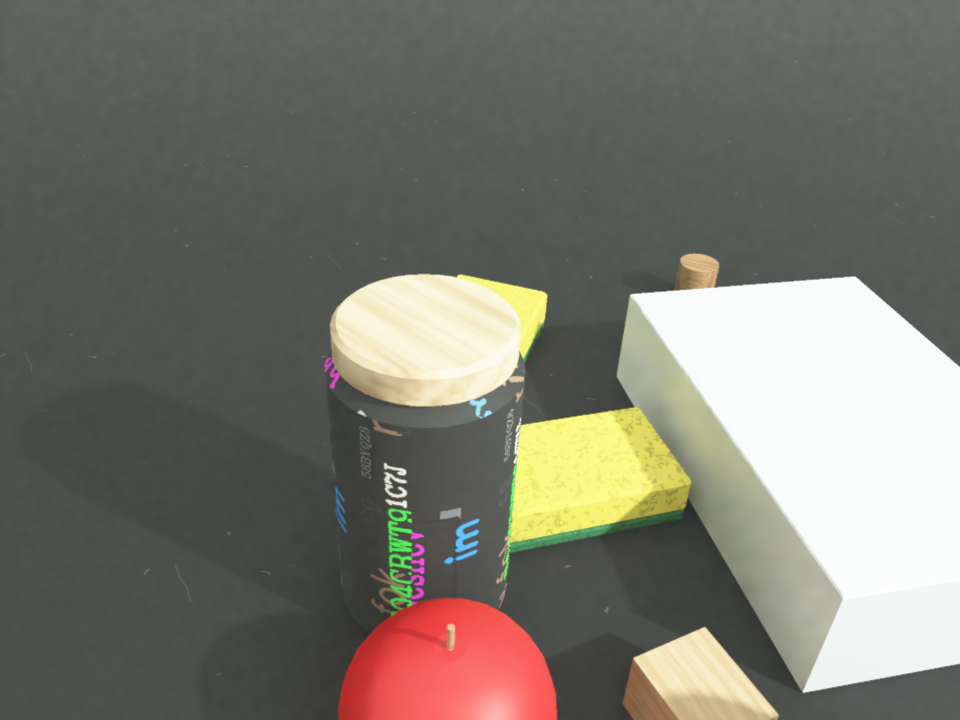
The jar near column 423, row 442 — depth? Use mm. 289 mm
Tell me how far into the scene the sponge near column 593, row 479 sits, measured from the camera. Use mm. 411 mm
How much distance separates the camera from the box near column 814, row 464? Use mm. 376 mm
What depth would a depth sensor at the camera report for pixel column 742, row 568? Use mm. 390 mm
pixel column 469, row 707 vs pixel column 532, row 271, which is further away pixel column 532, row 271
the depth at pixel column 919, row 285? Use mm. 640 mm
